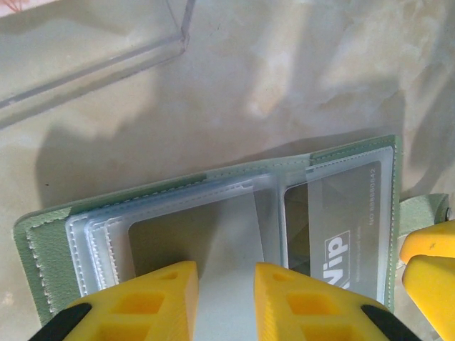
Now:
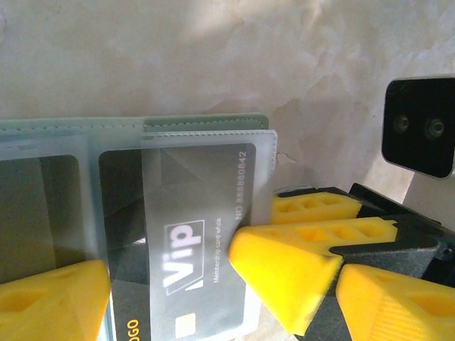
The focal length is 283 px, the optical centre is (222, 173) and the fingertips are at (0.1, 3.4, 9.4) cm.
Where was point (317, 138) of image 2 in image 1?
[423, 128]
